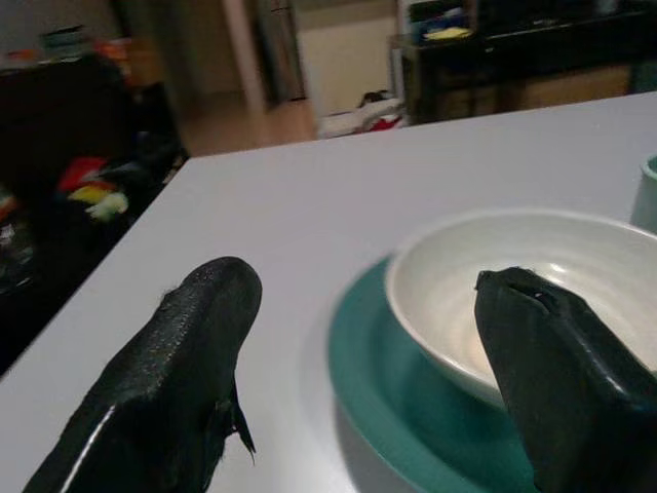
[INFO] the bowl @ x=452, y=282 depth: 0.25 m
[INFO] Euclidean distance the point at x=170, y=370 to the point at x=590, y=263: 0.25 m
[INFO] spatial distance the point at x=435, y=229 to the bowl @ x=452, y=282: 0.03 m
[INFO] shallower of the point at x=480, y=222 and the point at x=478, y=295: The point at x=478, y=295
